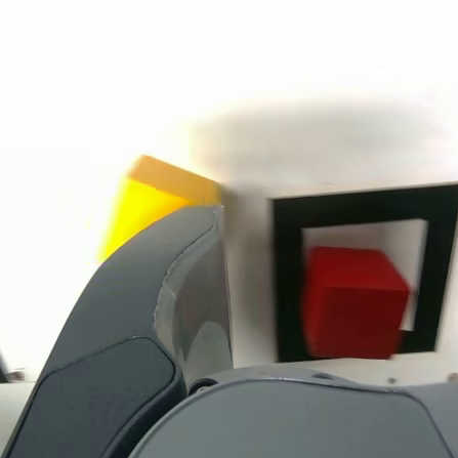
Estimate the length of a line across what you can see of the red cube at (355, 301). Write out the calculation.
True size ≈ 5.4 cm
Endpoints: (352, 356), (358, 249)
Apparent size = sqrt((358 - 352)^2 + (356 - 249)^2) = 107 px
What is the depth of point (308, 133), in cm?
18.6
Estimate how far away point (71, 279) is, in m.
0.221
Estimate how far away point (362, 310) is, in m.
0.184
